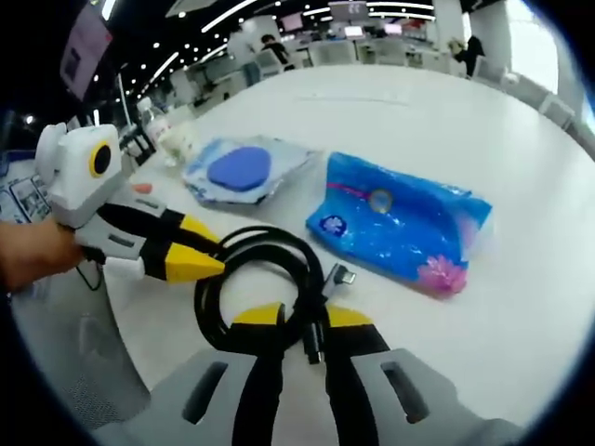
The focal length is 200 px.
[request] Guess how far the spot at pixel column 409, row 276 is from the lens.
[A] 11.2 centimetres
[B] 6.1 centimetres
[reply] A
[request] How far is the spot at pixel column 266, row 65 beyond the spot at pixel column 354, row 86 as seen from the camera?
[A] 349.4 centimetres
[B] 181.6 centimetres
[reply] B
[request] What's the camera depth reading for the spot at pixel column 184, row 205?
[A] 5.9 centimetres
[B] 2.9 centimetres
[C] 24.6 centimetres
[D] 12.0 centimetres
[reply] C
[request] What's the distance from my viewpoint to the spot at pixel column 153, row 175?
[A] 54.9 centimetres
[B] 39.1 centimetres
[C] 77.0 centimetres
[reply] B
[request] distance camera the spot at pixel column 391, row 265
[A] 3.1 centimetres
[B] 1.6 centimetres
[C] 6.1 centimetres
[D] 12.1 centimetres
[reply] D
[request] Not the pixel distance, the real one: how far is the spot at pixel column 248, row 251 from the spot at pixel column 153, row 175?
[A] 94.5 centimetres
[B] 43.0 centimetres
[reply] B
